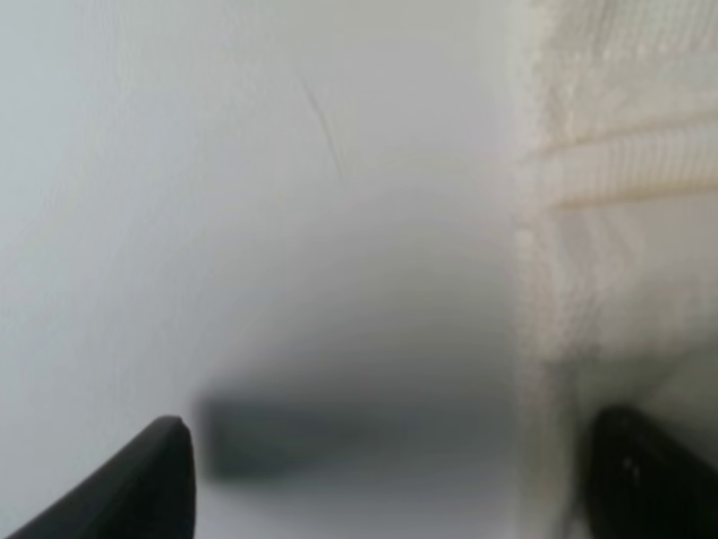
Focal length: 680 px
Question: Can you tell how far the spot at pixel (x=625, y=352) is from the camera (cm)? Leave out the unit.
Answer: 11.8

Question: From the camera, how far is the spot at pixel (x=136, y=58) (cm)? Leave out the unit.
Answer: 10.8

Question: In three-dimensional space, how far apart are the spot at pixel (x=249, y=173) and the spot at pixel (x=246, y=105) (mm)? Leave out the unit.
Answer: 11

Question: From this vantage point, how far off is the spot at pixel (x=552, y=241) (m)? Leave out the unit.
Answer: 0.115

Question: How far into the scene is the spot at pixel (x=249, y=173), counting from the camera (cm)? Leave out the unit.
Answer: 11.4

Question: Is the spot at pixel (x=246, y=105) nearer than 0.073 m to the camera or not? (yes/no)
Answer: No

